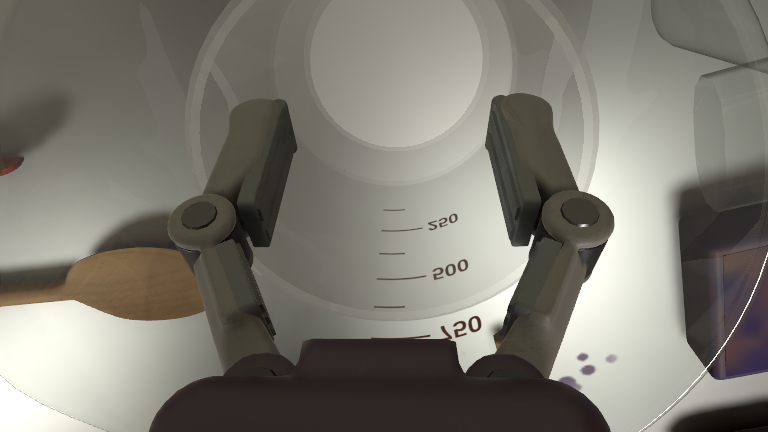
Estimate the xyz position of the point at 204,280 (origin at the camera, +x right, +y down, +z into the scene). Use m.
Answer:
(-0.032, 0.012, 0.089)

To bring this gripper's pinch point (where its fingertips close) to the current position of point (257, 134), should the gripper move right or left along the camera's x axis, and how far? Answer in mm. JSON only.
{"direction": "left", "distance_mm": 29}

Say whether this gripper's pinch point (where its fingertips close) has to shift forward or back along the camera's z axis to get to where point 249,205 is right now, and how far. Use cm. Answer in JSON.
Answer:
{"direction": "back", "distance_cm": 2.1}

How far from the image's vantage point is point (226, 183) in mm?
100

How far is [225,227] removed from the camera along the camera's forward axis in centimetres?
9.3

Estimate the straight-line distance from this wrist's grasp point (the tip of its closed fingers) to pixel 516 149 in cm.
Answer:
3.1

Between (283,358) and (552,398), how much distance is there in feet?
0.13

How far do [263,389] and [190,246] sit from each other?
4.0 cm

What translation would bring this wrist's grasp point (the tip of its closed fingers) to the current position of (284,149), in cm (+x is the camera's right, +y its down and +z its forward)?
(-2.5, 0.2, 0.0)

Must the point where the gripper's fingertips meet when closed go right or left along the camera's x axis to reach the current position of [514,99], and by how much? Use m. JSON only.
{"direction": "right", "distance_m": 0.028}

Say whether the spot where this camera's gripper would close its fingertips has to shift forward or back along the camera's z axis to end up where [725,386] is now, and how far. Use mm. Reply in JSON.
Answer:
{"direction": "forward", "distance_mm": 157}

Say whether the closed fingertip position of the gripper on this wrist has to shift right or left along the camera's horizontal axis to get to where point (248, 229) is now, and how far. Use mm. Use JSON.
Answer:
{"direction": "left", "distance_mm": 30}

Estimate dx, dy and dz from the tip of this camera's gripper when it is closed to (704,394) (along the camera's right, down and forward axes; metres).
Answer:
(0.180, 0.119, 0.161)

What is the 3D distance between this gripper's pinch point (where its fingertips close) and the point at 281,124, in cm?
2.6

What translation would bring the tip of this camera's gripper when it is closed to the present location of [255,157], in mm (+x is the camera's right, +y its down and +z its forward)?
(-29, 6, -14)

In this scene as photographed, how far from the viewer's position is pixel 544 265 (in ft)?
0.28

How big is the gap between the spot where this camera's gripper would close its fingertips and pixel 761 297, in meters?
0.19

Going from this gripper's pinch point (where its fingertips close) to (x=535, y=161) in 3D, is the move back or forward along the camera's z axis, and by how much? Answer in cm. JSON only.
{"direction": "back", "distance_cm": 1.9}

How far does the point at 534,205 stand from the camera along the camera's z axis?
0.10 m
